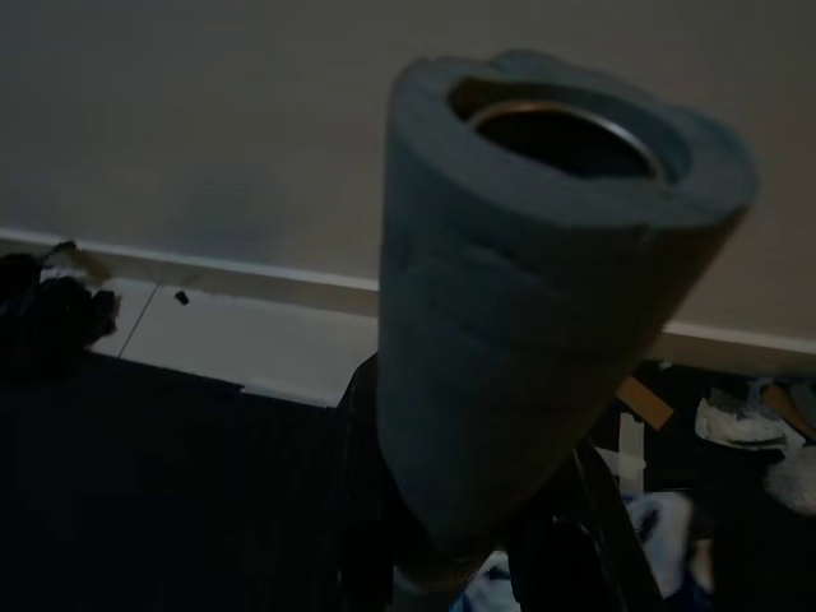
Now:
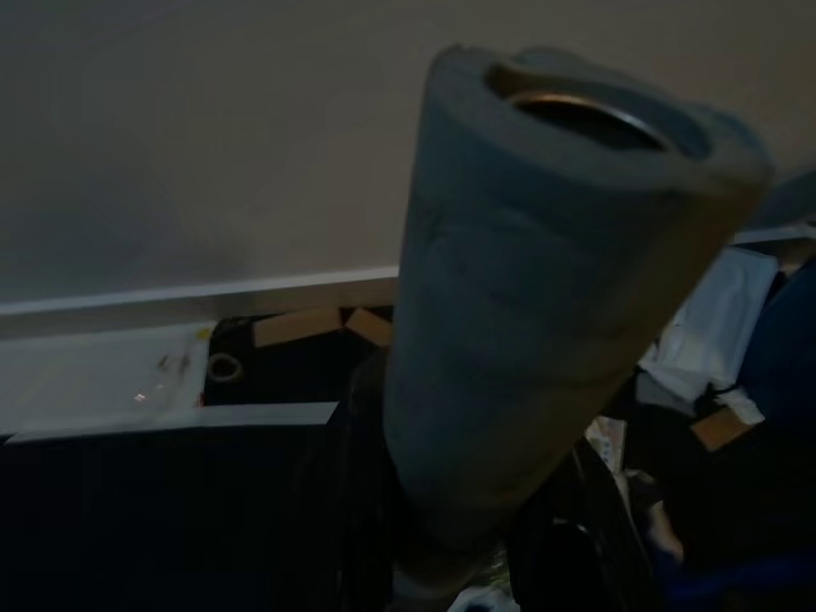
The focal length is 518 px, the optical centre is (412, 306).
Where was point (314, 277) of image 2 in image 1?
hidden
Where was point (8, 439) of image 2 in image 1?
[241, 387]
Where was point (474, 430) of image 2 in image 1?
on the gripper
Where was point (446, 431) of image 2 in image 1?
on the gripper
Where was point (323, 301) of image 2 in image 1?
hidden
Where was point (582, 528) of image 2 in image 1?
on the gripper
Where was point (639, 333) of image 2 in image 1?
on the gripper
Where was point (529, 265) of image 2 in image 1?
on the gripper
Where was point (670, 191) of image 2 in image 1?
on the gripper
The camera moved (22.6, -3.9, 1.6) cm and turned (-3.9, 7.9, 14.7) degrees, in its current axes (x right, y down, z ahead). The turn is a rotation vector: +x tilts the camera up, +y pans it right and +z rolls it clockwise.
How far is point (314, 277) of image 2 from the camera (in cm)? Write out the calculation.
Match in image 1: hidden, so can't triangulate
Estimated depth ~ 65.2 cm
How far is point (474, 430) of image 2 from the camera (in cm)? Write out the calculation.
Match in image 1: it moves with the camera, so can't triangulate
Estimated depth ~ 5.6 cm
